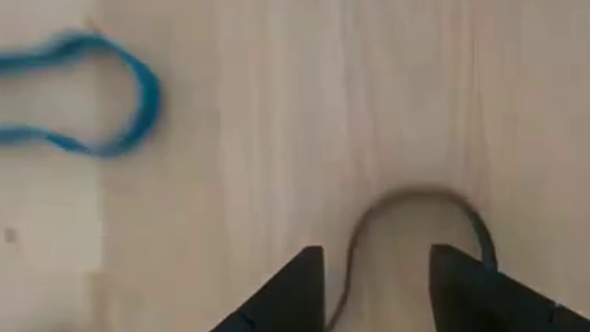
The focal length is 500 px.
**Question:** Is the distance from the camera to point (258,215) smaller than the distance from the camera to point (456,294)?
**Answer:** No

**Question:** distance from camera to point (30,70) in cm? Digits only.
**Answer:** 19.8

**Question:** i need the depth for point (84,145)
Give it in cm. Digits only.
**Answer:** 19.2

